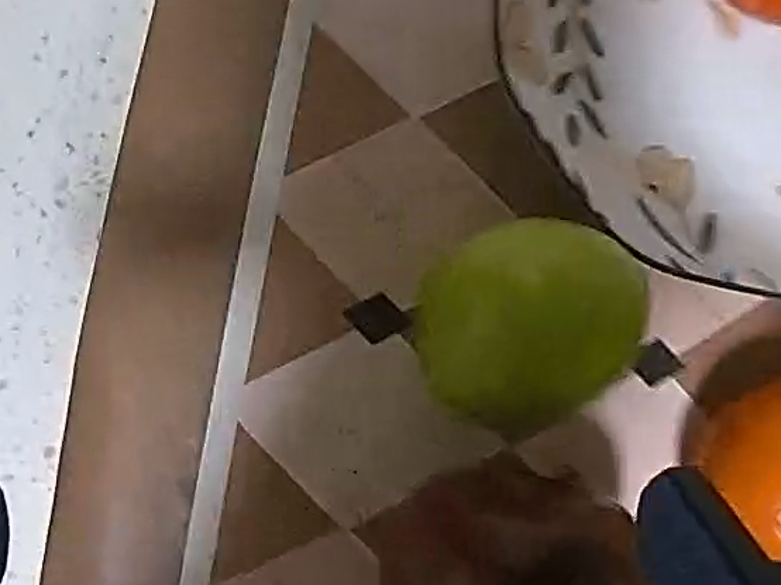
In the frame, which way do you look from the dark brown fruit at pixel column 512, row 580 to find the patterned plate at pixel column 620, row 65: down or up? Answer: Up
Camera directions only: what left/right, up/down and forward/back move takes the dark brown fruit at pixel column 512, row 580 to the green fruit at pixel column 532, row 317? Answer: Right 0.3 inches / up 2.2 inches / forward 0.8 inches
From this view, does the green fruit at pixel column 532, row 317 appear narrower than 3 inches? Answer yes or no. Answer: Yes
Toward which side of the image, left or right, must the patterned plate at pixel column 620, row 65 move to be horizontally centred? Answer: Left
